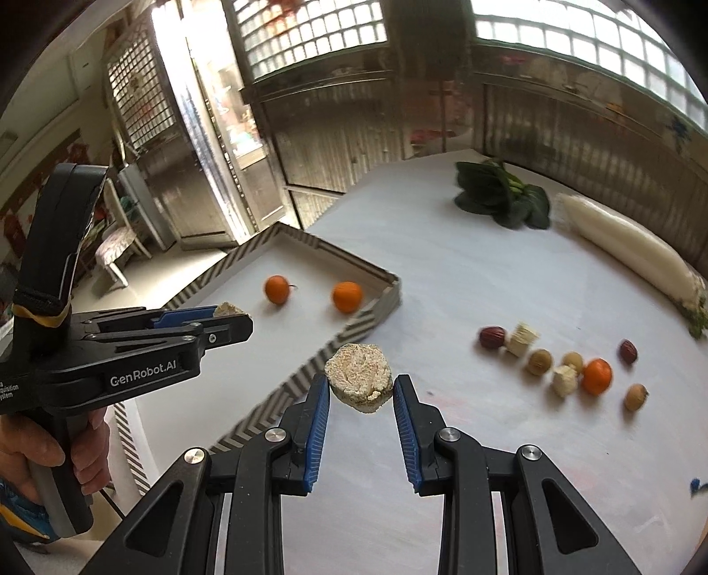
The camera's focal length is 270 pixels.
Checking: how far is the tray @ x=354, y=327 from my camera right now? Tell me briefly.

Somewhere near 24.0cm.

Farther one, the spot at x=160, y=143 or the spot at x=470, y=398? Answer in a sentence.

The spot at x=160, y=143 is further.

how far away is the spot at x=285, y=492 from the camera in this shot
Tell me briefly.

Approximately 6.5cm.

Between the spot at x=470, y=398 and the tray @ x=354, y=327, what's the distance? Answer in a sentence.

They're about 11.7cm apart.

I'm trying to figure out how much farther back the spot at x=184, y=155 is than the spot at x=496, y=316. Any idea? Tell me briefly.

Something like 108.6cm.

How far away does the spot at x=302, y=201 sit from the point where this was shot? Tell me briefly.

Somewhere near 111.1cm.

